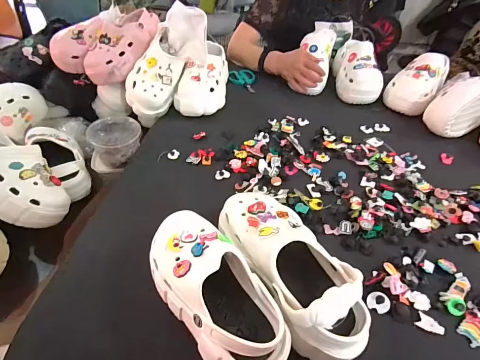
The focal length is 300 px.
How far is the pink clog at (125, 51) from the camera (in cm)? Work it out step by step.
Edge pixels: (145, 8), (93, 83)
Actual size ≈ 24.3 cm
Size in the image = √((145 - 93)² + (83 - 8)²) = 91 px
Depth = focal length · actual size / size in the image = 300 · 24.3 / 91 = 80.1 cm
